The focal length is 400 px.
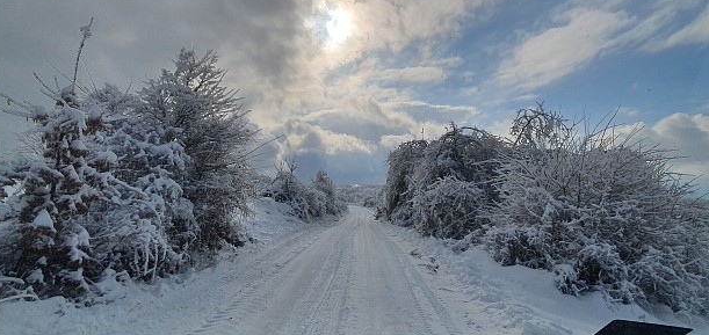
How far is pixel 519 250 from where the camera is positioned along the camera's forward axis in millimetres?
10020

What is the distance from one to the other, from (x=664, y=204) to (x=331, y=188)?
3859 centimetres

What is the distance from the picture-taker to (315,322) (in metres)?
5.85

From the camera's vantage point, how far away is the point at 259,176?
12.8 meters

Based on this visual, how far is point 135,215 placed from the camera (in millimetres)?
7385

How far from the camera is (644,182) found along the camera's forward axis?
8725 millimetres

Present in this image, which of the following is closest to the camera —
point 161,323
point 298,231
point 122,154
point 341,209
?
point 161,323

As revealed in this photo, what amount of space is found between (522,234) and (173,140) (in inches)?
344

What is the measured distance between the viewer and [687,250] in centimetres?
803

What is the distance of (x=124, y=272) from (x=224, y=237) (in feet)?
13.4

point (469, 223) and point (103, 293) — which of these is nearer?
point (103, 293)

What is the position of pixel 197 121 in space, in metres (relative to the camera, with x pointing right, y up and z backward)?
(-4.00, 1.18, -10.26)

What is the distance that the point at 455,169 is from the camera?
1896 centimetres

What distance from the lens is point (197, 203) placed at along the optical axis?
10072 millimetres

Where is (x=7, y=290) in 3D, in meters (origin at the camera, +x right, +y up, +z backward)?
(-4.58, -1.63, -5.33)

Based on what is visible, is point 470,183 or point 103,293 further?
point 470,183

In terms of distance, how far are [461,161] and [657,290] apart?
1188 centimetres

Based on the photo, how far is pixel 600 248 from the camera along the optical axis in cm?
777

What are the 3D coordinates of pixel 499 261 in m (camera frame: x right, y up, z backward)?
(3.80, -2.46, -10.45)

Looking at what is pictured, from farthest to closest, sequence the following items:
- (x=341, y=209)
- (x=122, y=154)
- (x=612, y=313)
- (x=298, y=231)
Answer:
1. (x=341, y=209)
2. (x=298, y=231)
3. (x=122, y=154)
4. (x=612, y=313)

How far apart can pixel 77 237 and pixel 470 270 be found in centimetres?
831

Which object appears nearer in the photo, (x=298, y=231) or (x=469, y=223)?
(x=469, y=223)

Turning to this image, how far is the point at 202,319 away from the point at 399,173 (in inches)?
888
